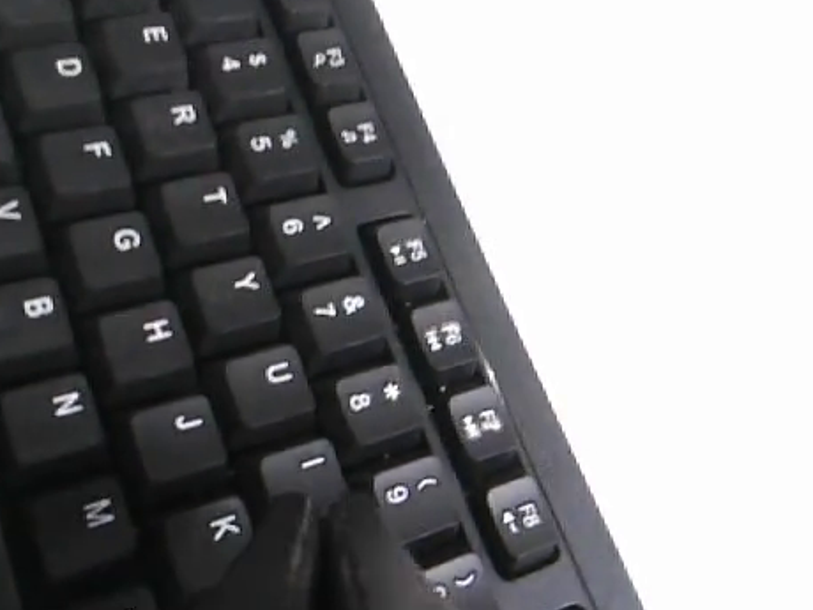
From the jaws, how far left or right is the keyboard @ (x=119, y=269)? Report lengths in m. 0.037 m to the left, approximately.
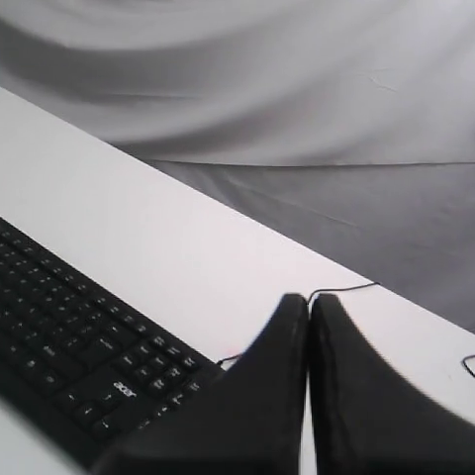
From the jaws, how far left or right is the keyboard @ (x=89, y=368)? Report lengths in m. 0.182 m to the left, approximately.
